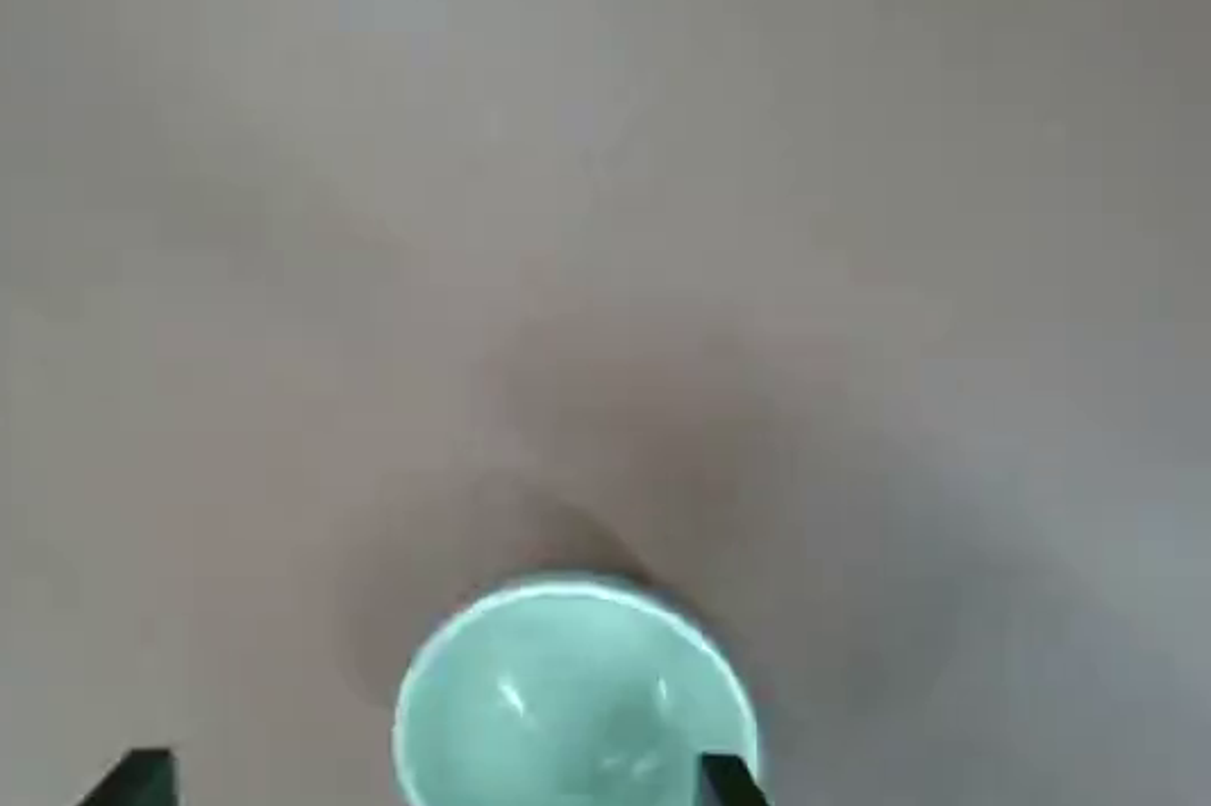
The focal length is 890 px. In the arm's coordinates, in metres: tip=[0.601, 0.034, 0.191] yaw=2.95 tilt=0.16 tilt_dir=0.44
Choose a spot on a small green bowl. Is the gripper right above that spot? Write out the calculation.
Small green bowl: at (575, 741)
Going straight down, the gripper lands at: (538, 501)
Gap right in the image ≈ 0.016 m
Gap up in the image ≈ -0.095 m
Image right, in the arm's axes = (cos(yaw), sin(yaw)) = (cos(2.95), sin(2.95)) = (-0.982, 0.190)
Image up, in the arm's axes = (-sin(yaw), cos(yaw)) = (-0.190, -0.982)
Move = gap right · image right + gap up · image up = 0.016 · (-0.982, 0.190) + (-0.095) · (-0.190, -0.982) = (0.002, 0.096) m
Goal = tip + move = (0.601, 0.034) + (0.002, 0.096) = (0.603, 0.130) m
Distance to move = √(0.002² + 0.096²) = 0.096 m
Lined up (within 0.02 m)? 0.096 ≥ 0.02, so no
